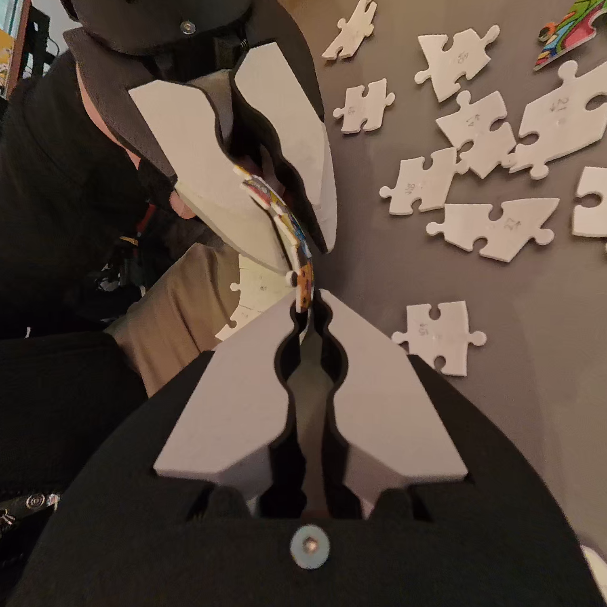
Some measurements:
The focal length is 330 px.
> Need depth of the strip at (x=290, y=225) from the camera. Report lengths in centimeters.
12.4
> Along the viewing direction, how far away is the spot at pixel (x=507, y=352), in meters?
0.120
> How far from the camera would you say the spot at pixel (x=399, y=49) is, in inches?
7.2
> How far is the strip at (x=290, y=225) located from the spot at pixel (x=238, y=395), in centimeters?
6.9
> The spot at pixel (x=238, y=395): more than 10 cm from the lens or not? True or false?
False
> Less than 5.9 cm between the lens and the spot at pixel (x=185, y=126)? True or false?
False
